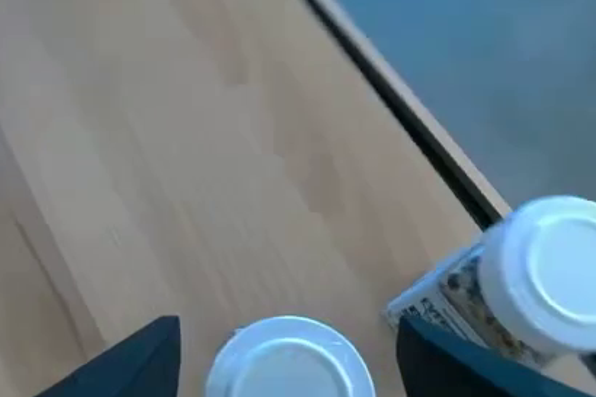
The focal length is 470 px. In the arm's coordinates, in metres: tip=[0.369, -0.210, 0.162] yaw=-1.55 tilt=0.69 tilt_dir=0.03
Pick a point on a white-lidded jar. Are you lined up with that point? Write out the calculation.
White-lidded jar: at (292, 396)
Spot straight below the gripper: (286, 346)
Error right in the picture ≈ 0.002 m
Error up in the picture ≈ -0.013 m
Picture right, in the arm's axes = (cos(yaw), sin(yaw)) = (cos(-1.55), sin(-1.55)) = (0.021, -1.000)
Picture up, in the arm's axes = (-sin(yaw), cos(yaw)) = (1.000, 0.021)
Move = error right × picture right + error up × picture up = 0.002 × (0.021, -1.000) + (-0.013) × (1.000, 0.021) = (-0.013, -0.002) m
Target = tip + move = (0.369, -0.210) + (-0.013, -0.002) = (0.356, -0.212) m
Length of the move = √((-0.013)² + (-0.002)²) = 0.013 m
Lined up (within 0.02 m)? 0.013 < 0.02, so yes
